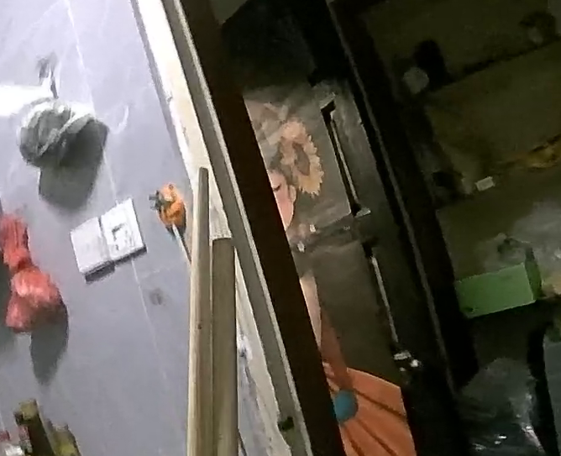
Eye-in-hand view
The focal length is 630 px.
> Tell me the distance from the viewpoint to point (438,34).
2.14 metres.
> Need the farther of point (89,336) and point (458,165) from the camera.
Point (458,165).
> Out of point (105,75) and point (291,148), which one is the farther away?
Point (291,148).
> dist point (313,170) to point (458,165)?
0.56 metres.
> What's the depth to point (316,269)?
1.87 metres.
> What is the distance between the camera and point (313,170)?
1.86 metres.
